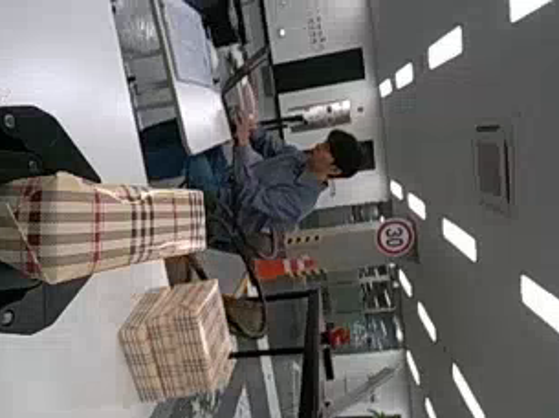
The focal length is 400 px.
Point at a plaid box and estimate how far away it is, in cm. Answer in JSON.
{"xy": [175, 338], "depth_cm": 44.8}
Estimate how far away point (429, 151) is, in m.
5.46
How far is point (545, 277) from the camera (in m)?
3.09
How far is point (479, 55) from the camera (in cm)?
369.1
